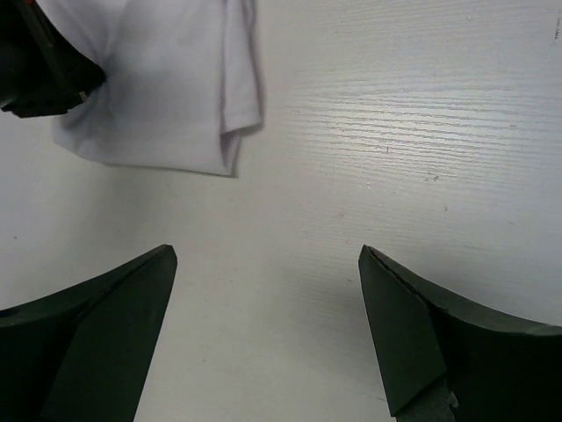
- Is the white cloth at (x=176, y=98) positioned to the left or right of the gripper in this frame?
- The answer is left.
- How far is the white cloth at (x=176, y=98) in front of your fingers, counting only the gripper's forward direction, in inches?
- 8.7 inches.
